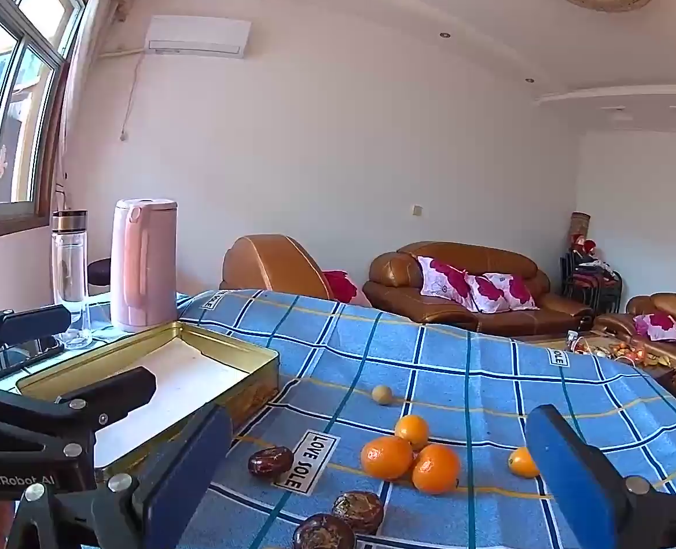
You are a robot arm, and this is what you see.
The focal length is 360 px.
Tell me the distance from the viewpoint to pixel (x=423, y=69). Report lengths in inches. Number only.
112.4
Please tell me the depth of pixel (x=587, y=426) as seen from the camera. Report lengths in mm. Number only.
344
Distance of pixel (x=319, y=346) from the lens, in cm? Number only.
54.3
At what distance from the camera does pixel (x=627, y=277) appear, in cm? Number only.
313.0
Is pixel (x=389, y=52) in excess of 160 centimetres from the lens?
Yes
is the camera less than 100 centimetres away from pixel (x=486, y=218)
No
